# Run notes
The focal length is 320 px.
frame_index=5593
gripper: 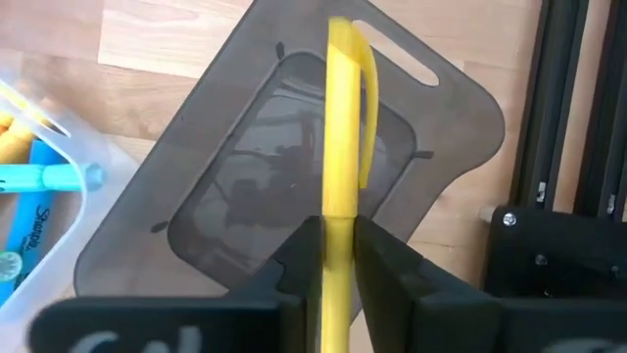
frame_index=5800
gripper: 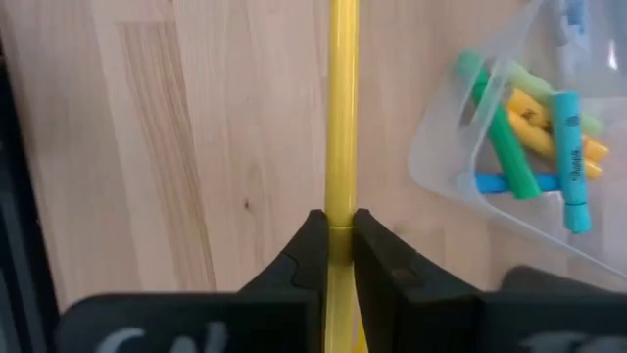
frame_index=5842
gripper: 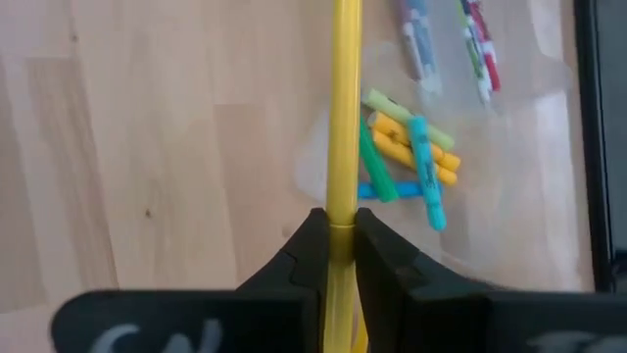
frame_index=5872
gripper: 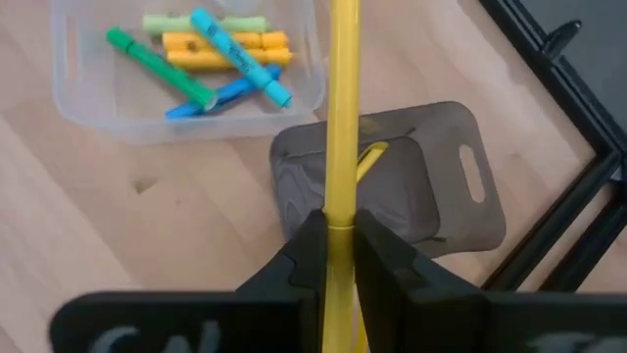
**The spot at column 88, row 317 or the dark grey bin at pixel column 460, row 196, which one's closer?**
the spot at column 88, row 317

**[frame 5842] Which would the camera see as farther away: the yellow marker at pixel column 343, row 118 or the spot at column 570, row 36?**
the spot at column 570, row 36

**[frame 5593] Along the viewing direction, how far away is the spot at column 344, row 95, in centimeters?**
10.2cm

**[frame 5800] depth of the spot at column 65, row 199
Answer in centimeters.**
21.9cm

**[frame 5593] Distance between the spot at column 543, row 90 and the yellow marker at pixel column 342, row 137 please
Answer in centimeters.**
21.4cm

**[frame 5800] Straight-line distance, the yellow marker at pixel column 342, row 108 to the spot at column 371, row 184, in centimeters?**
16.8cm

